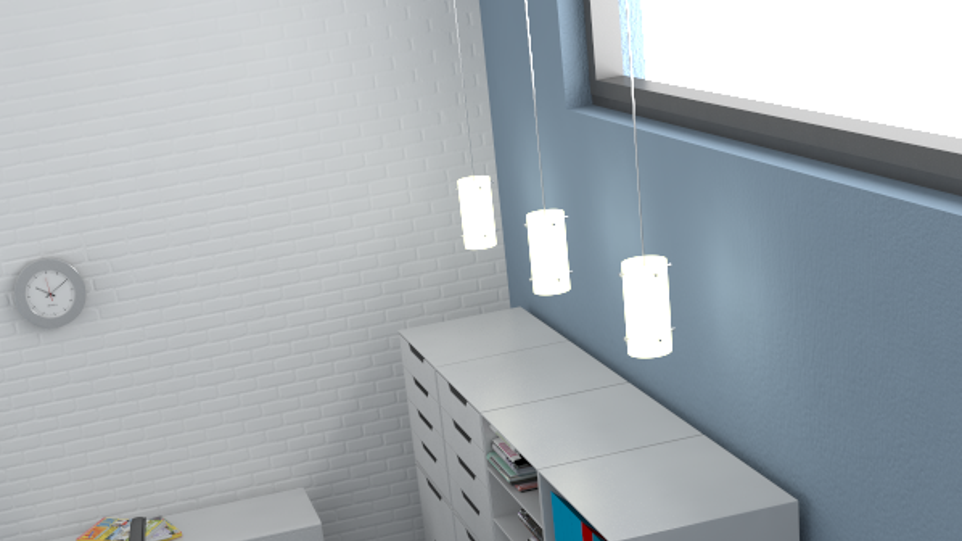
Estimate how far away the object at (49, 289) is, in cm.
565.4
